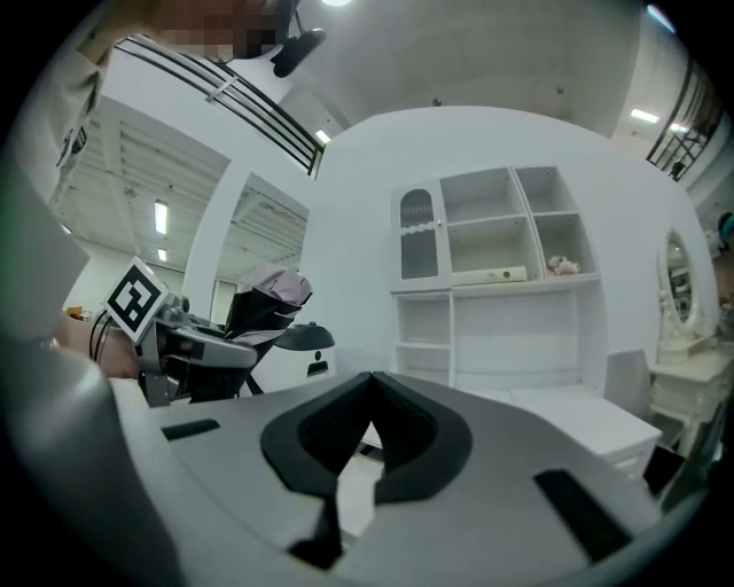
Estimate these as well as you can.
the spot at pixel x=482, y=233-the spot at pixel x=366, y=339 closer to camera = spot at pixel x=482, y=233
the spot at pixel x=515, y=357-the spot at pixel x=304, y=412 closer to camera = spot at pixel x=304, y=412
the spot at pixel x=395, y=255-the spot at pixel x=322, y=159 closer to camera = spot at pixel x=395, y=255
